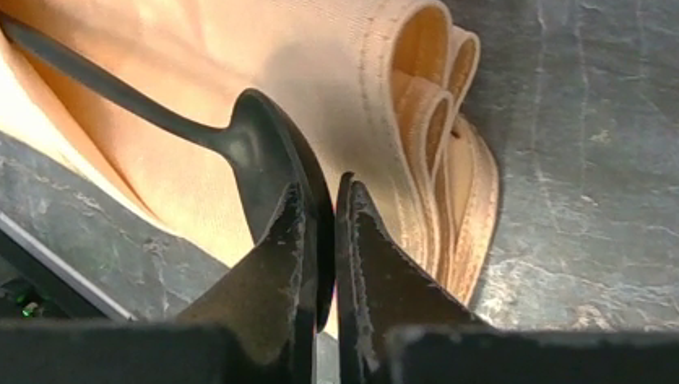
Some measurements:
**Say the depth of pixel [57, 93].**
23.2 centimetres

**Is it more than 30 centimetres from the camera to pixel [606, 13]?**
No

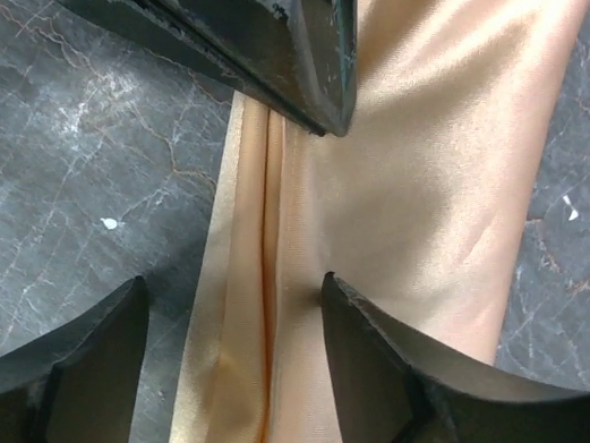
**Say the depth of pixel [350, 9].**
12.0 centimetres

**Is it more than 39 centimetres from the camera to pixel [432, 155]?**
No

